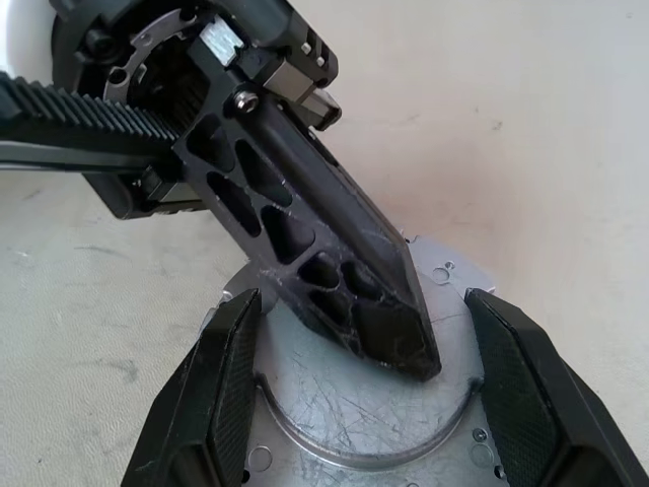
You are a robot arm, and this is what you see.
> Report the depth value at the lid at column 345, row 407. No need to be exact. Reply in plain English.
The image puts the lid at column 345, row 407 at a depth of 89 mm.
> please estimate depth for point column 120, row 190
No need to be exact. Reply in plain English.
Relative to the camera, point column 120, row 190 sits at a depth of 89 mm.
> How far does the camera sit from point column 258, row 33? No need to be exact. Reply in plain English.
The camera is separated from point column 258, row 33 by 77 mm.
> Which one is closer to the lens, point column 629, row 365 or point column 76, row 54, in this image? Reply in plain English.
In the depth comparison of point column 629, row 365 and point column 76, row 54, the closer one is point column 76, row 54.
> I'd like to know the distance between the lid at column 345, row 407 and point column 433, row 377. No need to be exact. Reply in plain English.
From the lid at column 345, row 407 to point column 433, row 377 it is 21 mm.
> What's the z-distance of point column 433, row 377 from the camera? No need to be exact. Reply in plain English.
The image puts point column 433, row 377 at a depth of 90 mm.
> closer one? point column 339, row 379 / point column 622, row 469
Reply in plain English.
Measured from the camera, the closer of point column 339, row 379 and point column 622, row 469 is point column 622, row 469.
